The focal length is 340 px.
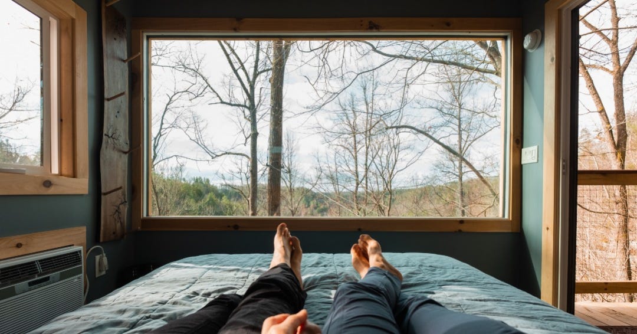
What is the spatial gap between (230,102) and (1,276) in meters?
1.67

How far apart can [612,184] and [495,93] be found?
1014 millimetres

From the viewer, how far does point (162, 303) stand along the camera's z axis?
104cm

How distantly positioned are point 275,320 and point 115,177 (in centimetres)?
198

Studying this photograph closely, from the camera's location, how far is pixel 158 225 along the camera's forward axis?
2496 millimetres

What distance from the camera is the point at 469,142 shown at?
2582mm

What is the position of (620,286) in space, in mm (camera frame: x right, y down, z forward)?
(2139, 847, 2416)

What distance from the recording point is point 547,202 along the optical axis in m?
2.11

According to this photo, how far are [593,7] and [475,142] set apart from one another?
107 centimetres

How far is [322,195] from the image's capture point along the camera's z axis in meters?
2.61

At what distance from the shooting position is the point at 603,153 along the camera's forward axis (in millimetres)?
2408

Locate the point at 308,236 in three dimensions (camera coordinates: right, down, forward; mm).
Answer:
(-75, 505, 2480)

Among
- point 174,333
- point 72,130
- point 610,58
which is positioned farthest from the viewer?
point 610,58

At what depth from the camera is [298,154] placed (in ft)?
8.55

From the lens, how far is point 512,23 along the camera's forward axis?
2479 millimetres

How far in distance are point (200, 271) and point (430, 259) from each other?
1.04 meters

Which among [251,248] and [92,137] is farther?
[251,248]

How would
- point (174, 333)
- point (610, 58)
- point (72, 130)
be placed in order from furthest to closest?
1. point (610, 58)
2. point (72, 130)
3. point (174, 333)

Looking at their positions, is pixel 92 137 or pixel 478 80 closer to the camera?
pixel 92 137

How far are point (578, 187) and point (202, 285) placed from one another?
2.64 metres

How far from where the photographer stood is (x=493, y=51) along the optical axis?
101 inches

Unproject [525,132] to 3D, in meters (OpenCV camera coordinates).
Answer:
(1.47, -0.24, 2.41)

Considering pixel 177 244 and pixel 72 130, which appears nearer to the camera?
pixel 72 130
